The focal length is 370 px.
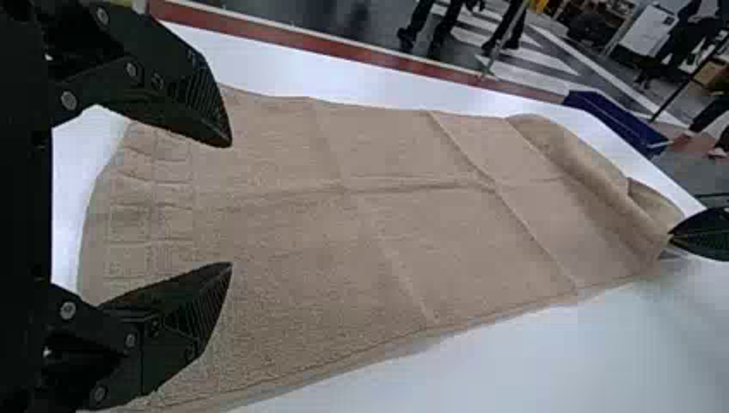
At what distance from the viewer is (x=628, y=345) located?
34.9 cm

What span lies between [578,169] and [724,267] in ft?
0.800

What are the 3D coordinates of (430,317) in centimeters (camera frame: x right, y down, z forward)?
(5.2, 9.0, 29.6)

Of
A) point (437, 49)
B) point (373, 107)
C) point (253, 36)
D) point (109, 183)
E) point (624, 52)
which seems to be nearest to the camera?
point (109, 183)

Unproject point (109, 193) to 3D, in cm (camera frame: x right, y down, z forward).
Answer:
(-19.3, -0.9, 27.9)

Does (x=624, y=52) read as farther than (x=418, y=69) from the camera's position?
Yes

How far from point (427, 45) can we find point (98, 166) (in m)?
3.894

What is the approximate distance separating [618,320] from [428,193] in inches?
9.00

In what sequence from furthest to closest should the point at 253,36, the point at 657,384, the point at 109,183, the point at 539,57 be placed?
the point at 539,57 > the point at 253,36 > the point at 657,384 > the point at 109,183

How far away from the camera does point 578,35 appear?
720.7 centimetres

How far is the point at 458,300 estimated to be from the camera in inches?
12.52

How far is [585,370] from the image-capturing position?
31.0 centimetres

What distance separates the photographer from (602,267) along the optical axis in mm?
423

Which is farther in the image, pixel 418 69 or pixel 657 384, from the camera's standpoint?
pixel 418 69

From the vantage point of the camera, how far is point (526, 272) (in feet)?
1.223

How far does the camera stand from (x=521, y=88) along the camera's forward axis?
3768 mm

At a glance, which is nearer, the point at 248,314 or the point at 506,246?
the point at 248,314

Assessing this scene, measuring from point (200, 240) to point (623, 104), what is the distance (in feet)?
19.137

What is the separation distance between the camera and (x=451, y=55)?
12.473 feet

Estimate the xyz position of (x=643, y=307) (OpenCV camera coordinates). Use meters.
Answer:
(0.304, 0.111, 0.401)

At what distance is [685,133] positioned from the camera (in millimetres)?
4784

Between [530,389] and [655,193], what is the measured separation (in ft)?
1.497

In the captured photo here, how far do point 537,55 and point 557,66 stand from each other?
0.311 m
